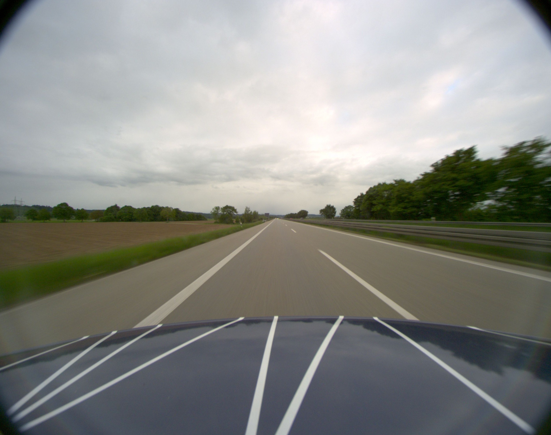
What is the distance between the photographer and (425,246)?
9.54 m

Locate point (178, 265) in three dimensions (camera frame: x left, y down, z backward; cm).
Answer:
(372, 173, -737)

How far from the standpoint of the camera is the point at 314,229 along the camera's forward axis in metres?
24.7

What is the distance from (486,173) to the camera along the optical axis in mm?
23943

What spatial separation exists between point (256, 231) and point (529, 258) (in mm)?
21271

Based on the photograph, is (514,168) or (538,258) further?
(514,168)

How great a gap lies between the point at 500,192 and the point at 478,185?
431 centimetres

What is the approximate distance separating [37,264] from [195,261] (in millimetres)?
19045

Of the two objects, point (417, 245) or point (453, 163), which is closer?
point (417, 245)

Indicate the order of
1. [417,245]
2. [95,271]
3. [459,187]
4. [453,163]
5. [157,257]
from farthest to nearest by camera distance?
[453,163] > [459,187] > [417,245] > [157,257] > [95,271]

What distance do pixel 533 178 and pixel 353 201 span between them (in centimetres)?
4617

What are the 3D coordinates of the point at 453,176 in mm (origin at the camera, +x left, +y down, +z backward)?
(-25824, -6278, -28310)

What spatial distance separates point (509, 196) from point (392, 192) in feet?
79.1

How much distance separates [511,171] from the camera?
839 inches

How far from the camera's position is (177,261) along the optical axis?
316 inches

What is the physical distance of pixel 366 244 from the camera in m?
10.8

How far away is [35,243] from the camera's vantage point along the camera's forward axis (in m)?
29.2

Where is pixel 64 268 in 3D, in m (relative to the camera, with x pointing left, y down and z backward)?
(5.78, 1.33, -5.27)

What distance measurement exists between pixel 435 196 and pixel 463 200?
536cm

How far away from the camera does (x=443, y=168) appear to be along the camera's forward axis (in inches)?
1200

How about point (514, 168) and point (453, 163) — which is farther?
point (453, 163)

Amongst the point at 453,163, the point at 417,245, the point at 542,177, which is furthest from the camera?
the point at 453,163

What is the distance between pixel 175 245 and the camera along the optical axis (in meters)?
10.0
